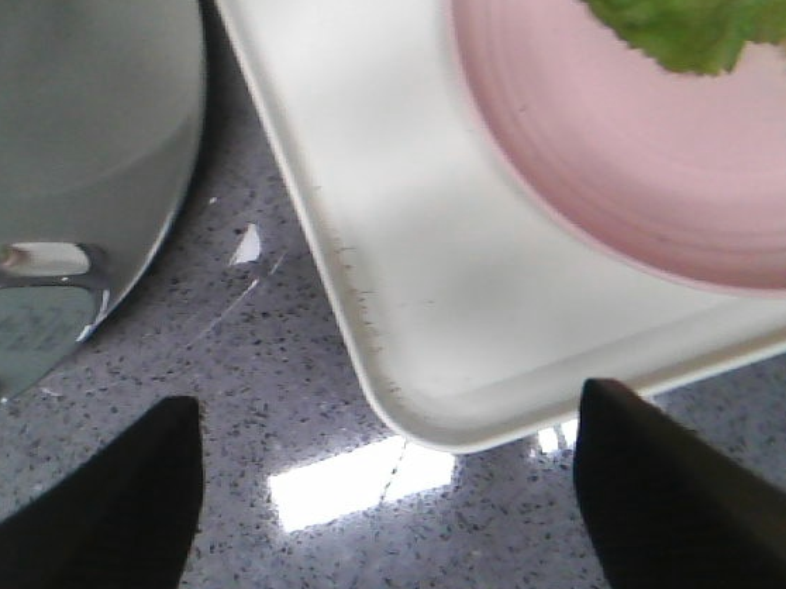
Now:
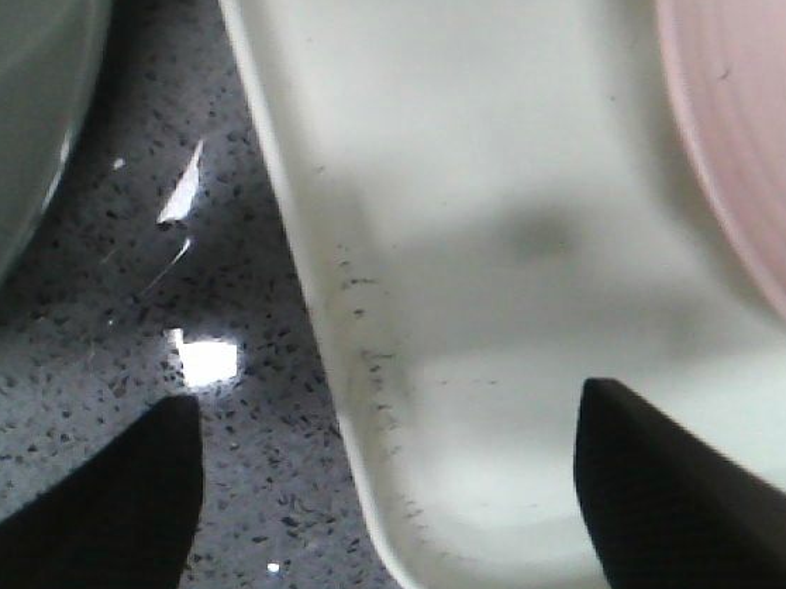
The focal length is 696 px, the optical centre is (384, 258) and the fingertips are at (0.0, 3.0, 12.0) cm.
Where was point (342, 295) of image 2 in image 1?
[336, 256]
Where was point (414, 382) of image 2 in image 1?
[386, 307]
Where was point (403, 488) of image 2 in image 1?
[386, 373]
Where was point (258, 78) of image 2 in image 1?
[283, 153]
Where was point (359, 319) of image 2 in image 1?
[348, 270]
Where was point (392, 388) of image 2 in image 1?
[373, 311]
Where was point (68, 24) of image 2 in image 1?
[177, 134]
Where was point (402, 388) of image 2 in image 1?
[379, 311]
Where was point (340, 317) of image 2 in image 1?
[336, 270]
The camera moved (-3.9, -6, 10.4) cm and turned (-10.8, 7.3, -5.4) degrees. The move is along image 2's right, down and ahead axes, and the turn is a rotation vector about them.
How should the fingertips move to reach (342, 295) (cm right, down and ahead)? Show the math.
In image 1: (336, 256)
Lens distortion: small
Corrected for the turn = (336, 256) rotated by (10.8, -7.3, 5.4) degrees = (250, 113)
Parallax in y = 113 - 295 = -182 px
Pixels from centre = 113 - 258 = -145 px
Depth = (focal length × move down - pixels from centre × move ahead) / parallax = (696 × (-6) - (-145) × 10.4) / (-182) = (-4176 - (-1508)) / (-182) = -2668 / (-182) = 14.7 cm
Right of the camera = (x - centre x) × depth / focal length = (342 - 384) × 14.7 / 696 = -0.9 cm
Down from the camera = (y - centre y) × depth / focal length = (295 - 258) × 14.7 / 696 = 0.8 cm
Offset = (right, down, depth) - fingertips = (-0.9, 0.8, 14.7) - (0.0, 3.0, 12.0) = (-0.9, -2.2, 2.7) cm
Between the fingers? no
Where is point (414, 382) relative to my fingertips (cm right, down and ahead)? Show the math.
In image 1: (386, 307)
Lens distortion: small
Corrected for the turn = (386, 307) rotated by (10.8, -7.3, 5.4) degrees = (298, 171)
Parallax in y = 171 - 382 = -211 px
Pixels from centre = 171 - 258 = -87 px
Depth = (focal length × move down - pixels from centre × move ahead) / parallax = (696 × (-6) - (-87) × 10.4) / (-211) = (-4176 - (-904.8)) / (-211) = -3271.2 / (-211) = 15.5 cm
Right of the camera = (x - centre x) × depth / focal length = (414 - 384) × 15.5 / 696 = 0.7 cm
Down from the camera = (y - centre y) × depth / focal length = (382 - 258) × 15.5 / 696 = 2.8 cm
Offset = (right, down, depth) - fingertips = (0.7, 2.8, 15.5) - (0.0, 3.0, 12.0) = (0.7, -0.2, 3.5) cm
Between the fingers? no
